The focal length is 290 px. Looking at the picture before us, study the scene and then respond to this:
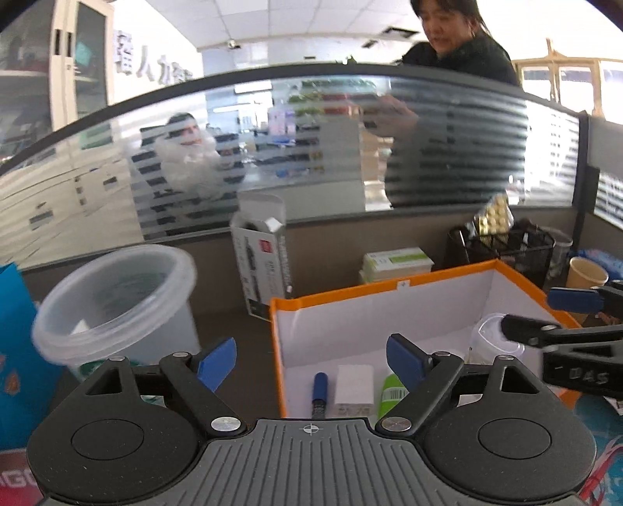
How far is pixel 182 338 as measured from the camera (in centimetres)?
21.5

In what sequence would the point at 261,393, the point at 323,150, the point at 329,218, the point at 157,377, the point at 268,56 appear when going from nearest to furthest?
1. the point at 157,377
2. the point at 261,393
3. the point at 323,150
4. the point at 329,218
5. the point at 268,56

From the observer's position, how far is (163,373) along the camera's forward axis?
3.20 inches

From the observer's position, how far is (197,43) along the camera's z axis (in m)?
3.01

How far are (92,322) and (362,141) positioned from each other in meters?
0.39

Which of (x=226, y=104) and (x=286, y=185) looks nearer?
(x=226, y=104)

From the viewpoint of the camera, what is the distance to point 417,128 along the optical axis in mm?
360

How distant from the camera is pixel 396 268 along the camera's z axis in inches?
15.55

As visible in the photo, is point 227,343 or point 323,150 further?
point 323,150

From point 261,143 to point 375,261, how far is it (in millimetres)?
230

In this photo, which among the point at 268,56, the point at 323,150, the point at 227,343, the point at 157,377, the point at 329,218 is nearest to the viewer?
the point at 157,377

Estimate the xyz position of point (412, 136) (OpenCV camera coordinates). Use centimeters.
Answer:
(14.2, -18.9, 36.5)

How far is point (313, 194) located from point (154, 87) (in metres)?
2.77

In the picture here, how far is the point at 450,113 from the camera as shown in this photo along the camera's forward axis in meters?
0.35

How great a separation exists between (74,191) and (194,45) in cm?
434.4

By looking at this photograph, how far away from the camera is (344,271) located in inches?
17.52

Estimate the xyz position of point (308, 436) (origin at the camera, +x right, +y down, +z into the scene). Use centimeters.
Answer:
(-0.1, 3.7, 5.6)

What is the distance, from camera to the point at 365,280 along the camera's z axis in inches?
16.54

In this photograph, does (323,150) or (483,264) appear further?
(323,150)

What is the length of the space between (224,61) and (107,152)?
4.57 metres

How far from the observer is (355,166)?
0.38m

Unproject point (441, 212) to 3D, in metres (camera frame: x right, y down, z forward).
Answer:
(0.201, -0.088, 0.417)

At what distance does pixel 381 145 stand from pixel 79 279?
1.317ft
